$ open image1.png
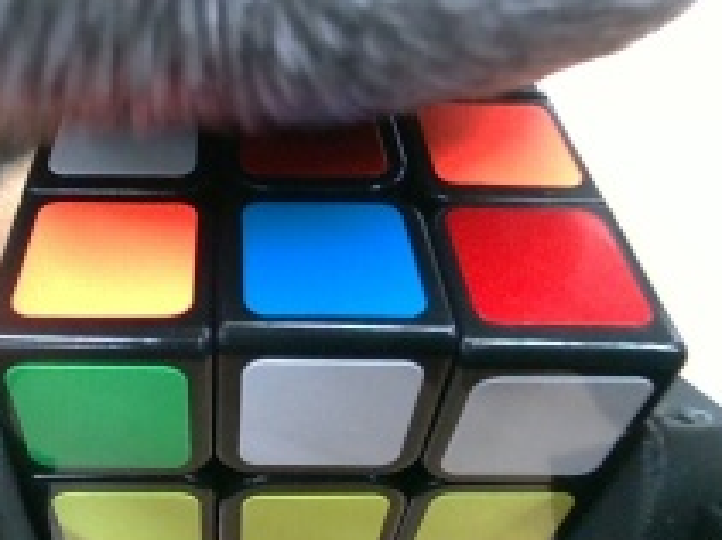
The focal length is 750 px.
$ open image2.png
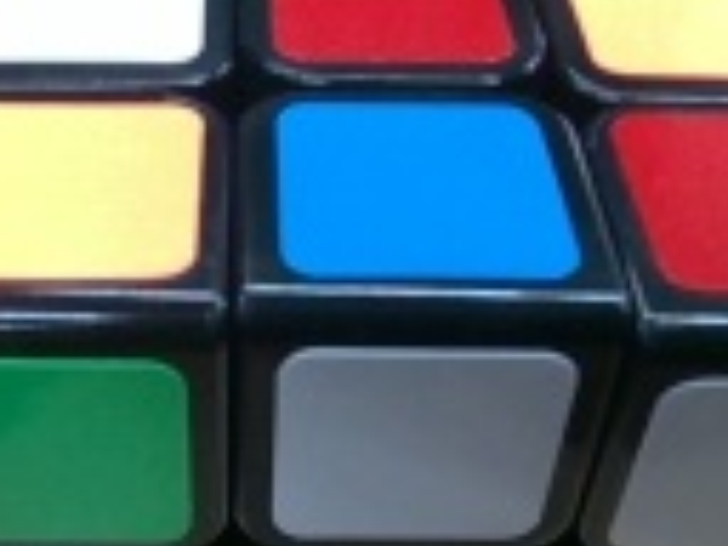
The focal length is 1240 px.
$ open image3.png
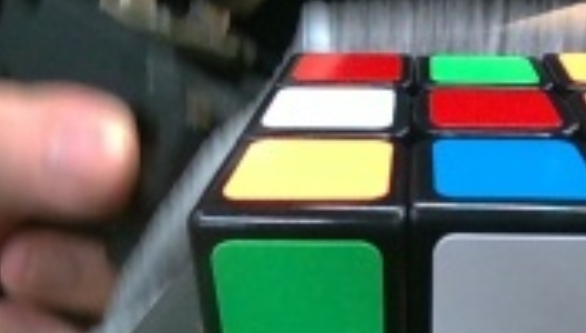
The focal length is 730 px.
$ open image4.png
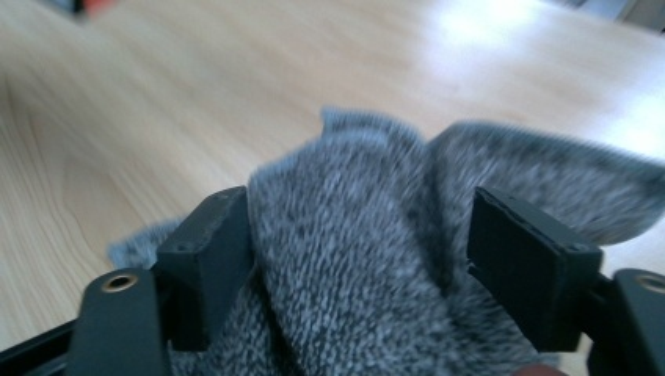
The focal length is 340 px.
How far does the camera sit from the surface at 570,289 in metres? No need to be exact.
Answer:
0.07
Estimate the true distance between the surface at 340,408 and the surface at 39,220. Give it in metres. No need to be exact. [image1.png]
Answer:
0.03
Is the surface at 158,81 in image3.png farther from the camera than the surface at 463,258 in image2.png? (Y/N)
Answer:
Y
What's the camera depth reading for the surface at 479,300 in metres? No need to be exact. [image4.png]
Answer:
0.10
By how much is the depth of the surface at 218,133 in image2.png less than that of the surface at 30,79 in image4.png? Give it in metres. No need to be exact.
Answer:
0.16
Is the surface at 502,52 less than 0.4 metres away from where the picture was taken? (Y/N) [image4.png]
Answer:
Y
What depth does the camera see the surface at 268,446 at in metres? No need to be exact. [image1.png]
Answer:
0.07
